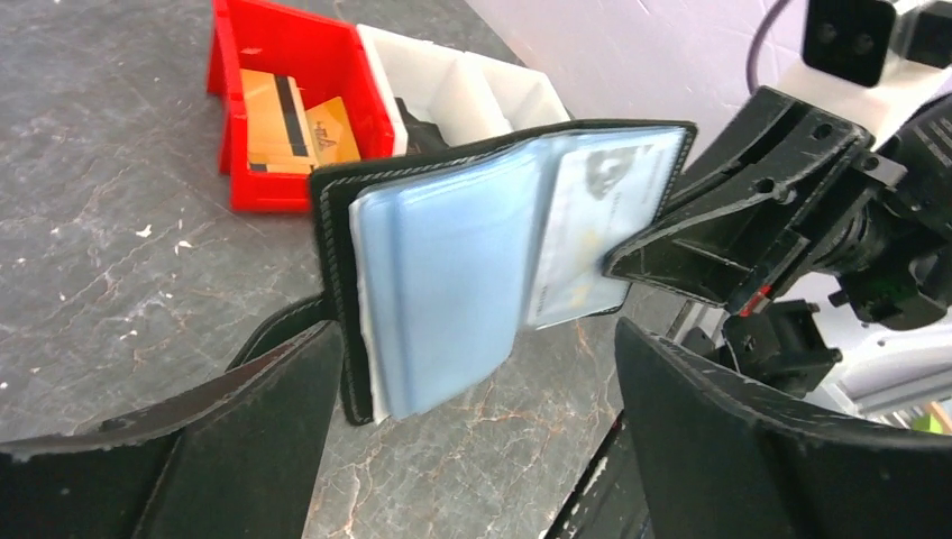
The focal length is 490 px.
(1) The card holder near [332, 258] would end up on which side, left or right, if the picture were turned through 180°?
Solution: right
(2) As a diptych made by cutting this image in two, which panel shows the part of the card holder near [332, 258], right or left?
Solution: left
